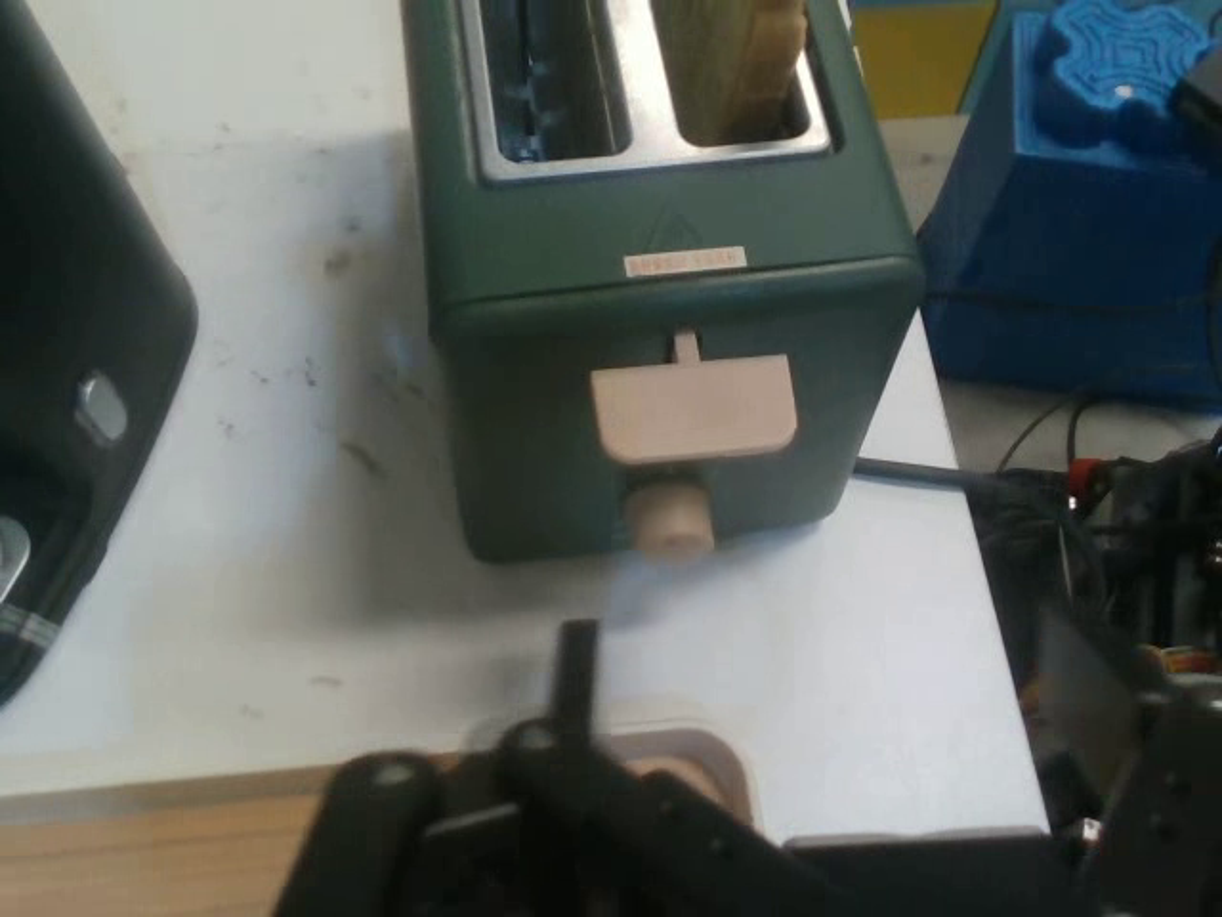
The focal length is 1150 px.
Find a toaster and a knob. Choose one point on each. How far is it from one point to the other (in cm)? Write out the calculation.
Toaster: pixel (571, 363), depth ≈ 29.7 cm
Knob: pixel (669, 514), depth ≈ 35.3 cm
Gap across the image ≈ 5.0 cm
Depth gap = 35.3 − 29.7 = 5.6 cm
Total distance = √(gap across the image² + depth gap²) = √(5.0² + 5.6²) = 7.5 cm
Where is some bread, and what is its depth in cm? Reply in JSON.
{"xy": [736, 58], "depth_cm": 31.9}
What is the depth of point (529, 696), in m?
0.392
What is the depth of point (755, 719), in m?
0.391
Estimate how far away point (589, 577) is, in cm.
41.2
